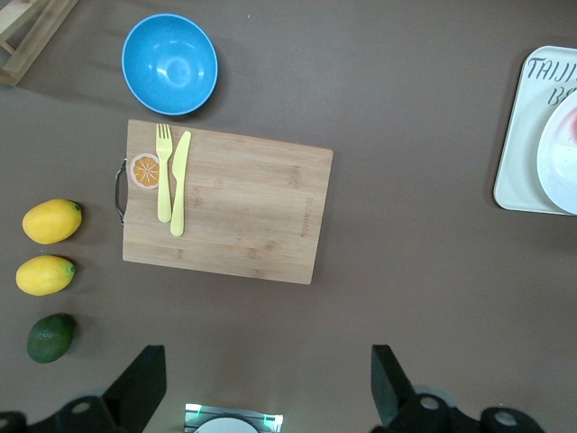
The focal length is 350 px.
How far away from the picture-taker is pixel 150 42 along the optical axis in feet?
1.681

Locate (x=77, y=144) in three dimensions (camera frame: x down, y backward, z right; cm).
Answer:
(-12.4, -56.8, -35.1)

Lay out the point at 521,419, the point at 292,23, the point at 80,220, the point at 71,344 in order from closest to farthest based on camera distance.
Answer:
the point at 521,419
the point at 292,23
the point at 80,220
the point at 71,344

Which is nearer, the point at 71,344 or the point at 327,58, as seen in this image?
the point at 327,58

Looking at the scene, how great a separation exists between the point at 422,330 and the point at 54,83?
0.768 m

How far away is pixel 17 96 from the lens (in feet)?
1.798

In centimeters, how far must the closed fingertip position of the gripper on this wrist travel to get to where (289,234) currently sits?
44.1

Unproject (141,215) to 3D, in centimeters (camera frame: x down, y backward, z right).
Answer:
(-0.9, -58.5, -25.1)

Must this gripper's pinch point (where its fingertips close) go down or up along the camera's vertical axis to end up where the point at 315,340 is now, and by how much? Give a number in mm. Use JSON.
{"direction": "down", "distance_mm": 167}

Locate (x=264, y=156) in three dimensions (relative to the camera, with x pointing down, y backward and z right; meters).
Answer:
(-0.105, -0.572, -0.044)

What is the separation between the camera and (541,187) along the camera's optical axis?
0.611m

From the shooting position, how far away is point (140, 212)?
58.4cm

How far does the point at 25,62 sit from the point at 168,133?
232 mm

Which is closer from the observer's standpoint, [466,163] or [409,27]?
[409,27]

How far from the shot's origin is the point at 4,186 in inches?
22.76

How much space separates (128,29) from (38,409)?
0.721 metres

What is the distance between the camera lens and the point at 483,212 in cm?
62.1

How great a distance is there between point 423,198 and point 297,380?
0.421 m

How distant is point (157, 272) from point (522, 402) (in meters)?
0.777

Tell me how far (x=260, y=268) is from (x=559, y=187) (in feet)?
1.795

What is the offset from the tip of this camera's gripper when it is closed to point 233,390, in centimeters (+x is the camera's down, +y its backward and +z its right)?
(27.2, -52.0, -10.3)

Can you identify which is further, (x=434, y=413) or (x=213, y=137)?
(x=213, y=137)

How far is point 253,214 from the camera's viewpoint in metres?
0.593

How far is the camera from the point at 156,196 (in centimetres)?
57.8

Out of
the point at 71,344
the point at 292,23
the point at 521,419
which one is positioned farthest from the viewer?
the point at 71,344

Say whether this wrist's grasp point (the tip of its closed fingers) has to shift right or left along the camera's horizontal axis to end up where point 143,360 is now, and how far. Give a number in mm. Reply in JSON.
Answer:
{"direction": "left", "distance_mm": 47}

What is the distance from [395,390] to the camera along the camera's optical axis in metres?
0.114
